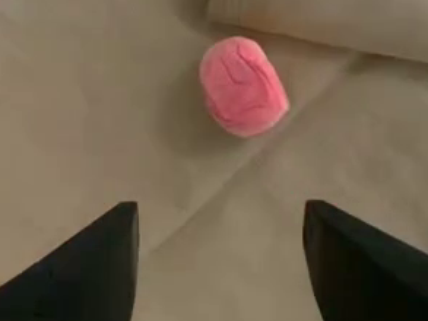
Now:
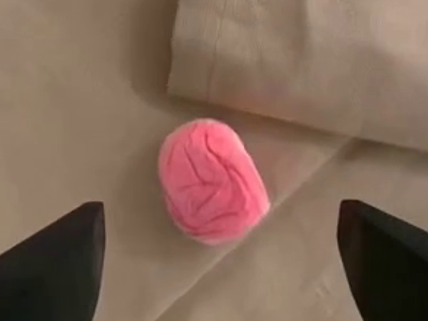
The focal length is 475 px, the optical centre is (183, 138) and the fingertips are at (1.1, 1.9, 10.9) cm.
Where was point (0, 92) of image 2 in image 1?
[76, 20]
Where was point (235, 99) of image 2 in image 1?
[261, 22]
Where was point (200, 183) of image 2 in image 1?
[234, 89]
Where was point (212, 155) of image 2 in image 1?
[243, 66]
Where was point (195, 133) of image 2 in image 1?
[229, 49]
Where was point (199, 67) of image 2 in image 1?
out of view
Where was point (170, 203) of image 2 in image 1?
[210, 103]
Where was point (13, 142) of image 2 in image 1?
[86, 61]
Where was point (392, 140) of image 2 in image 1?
[390, 53]
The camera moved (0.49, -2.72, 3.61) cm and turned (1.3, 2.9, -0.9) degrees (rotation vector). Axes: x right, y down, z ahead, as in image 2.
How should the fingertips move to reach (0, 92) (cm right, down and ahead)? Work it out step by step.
Same point in image 1: (76, 20)
Lens distortion: small
With the camera's turn undone = (76, 20) rotated by (-1.3, -2.9, 0.9) degrees = (53, 28)
Parallax in y = 28 - 92 = -64 px
Pixels from centre = 28 - 138 = -110 px
Depth = (focal length * move down - pixels from centre * move ahead) / parallax = (475 * (-2.72) - (-110) * 3.61) / (-64) = (-1292 - (-397.1)) / (-64) = -894.9 / (-64) = 14.0 cm
Right of the camera = (x - centre x) * depth / focal length = (0 - 183) * 14.0 / 475 = -5.4 cm
Down from the camera = (y - centre y) * depth / focal length = (92 - 138) * 14.0 / 475 = -1.4 cm
Offset = (right, down, depth) - fingertips = (-5.4, -1.4, 14.0) - (1.1, 1.9, 10.9) = (-6.5, -3.3, 3.1) cm
Would the fingertips close on that exact spot? no
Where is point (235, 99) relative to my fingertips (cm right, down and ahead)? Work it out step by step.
Same point in image 1: (261, 22)
Lens distortion: small
With the camera's turn undone = (261, 22) rotated by (-1.3, -2.9, 0.9) degrees = (238, 35)
Parallax in y = 35 - 99 = -64 px
Pixels from centre = 35 - 138 = -103 px
Depth = (focal length * move down - pixels from centre * move ahead) / parallax = (475 * (-2.72) - (-103) * 3.61) / (-64) = (-1292 - (-371.83)) / (-64) = -920.17 / (-64) = 14.4 cm
Right of the camera = (x - centre x) * depth / focal length = (235 - 183) * 14.4 / 475 = 1.6 cm
Down from the camera = (y - centre y) * depth / focal length = (99 - 138) * 14.4 / 475 = -1.2 cm
Offset = (right, down, depth) - fingertips = (1.6, -1.2, 14.4) - (1.1, 1.9, 10.9) = (0.5, -3.1, 3.5) cm
Would the fingertips close on that exact spot? no
